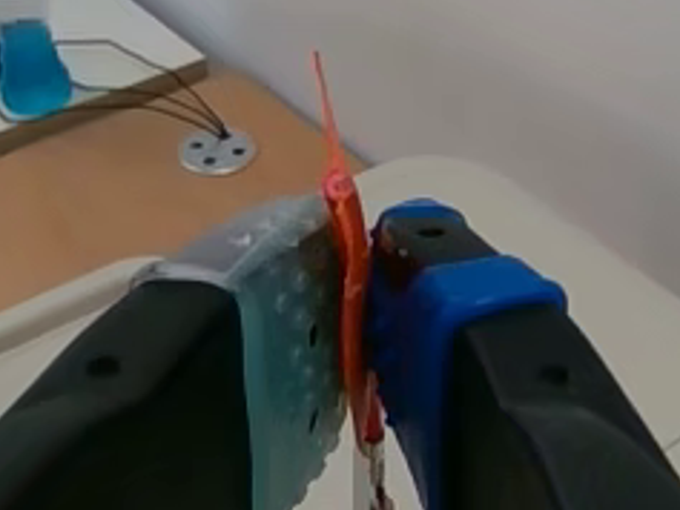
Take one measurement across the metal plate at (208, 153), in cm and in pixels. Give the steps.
Actual size ≈ 7.1 cm
Edge pixels: (182, 153), (256, 153)
Size in pixels = 256 - 182 = 74 px
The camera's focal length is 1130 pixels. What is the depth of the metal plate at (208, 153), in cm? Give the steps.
Depth = focal length · actual size / size in pixels = 1130 · 7.1 / 74 = 108.4 cm
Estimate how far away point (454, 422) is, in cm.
10.5
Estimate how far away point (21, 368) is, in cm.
56.3
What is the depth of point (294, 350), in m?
0.11
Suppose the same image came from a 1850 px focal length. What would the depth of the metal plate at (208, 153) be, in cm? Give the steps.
Depth = focal length · actual size / size in pixels = 1850 · 7.1 / 74 = 177.5 cm
